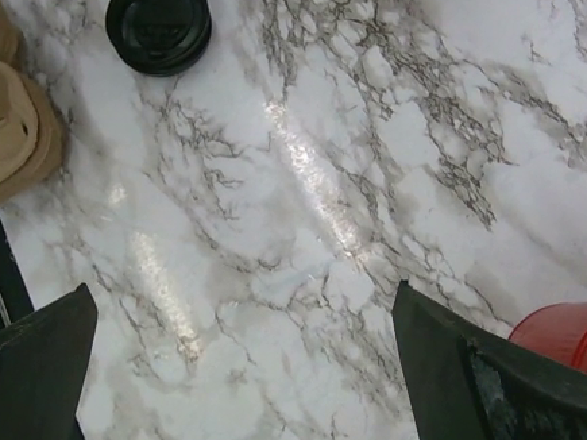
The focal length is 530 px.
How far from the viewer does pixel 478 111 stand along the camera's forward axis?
44.9cm

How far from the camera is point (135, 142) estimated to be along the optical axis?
18.79 inches

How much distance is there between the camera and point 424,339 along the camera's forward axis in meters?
0.124

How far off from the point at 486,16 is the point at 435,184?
0.506 ft

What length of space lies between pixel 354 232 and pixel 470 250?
9.2 centimetres

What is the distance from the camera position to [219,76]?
1.576ft

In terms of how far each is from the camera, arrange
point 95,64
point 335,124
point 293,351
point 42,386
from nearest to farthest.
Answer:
point 42,386, point 293,351, point 335,124, point 95,64

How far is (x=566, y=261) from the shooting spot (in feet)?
1.376

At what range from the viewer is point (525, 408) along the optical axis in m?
0.078

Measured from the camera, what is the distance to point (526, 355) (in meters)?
0.097

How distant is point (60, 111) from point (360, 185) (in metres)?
0.291

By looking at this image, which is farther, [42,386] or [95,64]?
[95,64]

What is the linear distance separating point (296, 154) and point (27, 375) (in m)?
0.370

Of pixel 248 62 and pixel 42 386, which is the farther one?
pixel 248 62

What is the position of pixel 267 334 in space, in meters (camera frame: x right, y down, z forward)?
(-0.021, 0.094, 0.432)

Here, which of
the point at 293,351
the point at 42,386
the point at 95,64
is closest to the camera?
the point at 42,386

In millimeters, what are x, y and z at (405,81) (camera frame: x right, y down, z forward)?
(95, -118, 461)

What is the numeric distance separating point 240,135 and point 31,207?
20.6cm

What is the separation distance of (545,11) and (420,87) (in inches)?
4.82

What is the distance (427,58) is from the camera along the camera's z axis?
462mm

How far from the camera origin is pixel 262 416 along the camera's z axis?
0.420m

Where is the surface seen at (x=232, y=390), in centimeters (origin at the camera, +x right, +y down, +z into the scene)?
(-5.0, 13.9, 42.6)

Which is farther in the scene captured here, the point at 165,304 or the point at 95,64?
the point at 95,64
